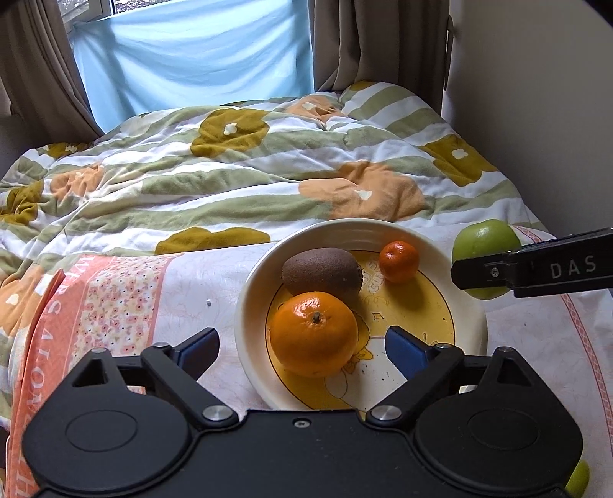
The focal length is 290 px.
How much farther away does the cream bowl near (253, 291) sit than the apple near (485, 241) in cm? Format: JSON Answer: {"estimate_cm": 7.7}
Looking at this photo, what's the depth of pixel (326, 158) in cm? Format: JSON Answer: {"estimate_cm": 68.8}
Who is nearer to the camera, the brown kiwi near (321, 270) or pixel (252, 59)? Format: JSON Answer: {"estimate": "brown kiwi near (321, 270)"}
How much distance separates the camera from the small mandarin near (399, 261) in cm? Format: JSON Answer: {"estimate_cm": 23.6}
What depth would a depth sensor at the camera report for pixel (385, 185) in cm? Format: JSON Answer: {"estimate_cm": 61.5}
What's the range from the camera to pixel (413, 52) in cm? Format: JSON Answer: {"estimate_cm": 91.4}
